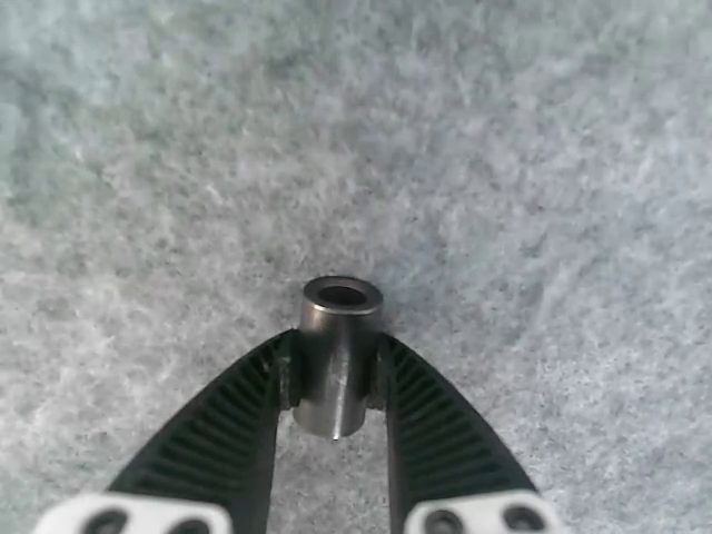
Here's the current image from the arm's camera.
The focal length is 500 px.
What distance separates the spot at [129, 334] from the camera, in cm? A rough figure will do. 13 centimeters.
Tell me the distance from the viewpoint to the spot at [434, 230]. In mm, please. Estimated at 120 millimeters.
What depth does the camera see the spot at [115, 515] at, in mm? Its depth is about 72 millimeters.
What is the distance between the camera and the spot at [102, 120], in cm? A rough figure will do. The depth is 11 centimeters.
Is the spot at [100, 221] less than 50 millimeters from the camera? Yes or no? no
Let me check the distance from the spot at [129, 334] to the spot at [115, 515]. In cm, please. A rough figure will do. Somewhere around 7 centimeters.
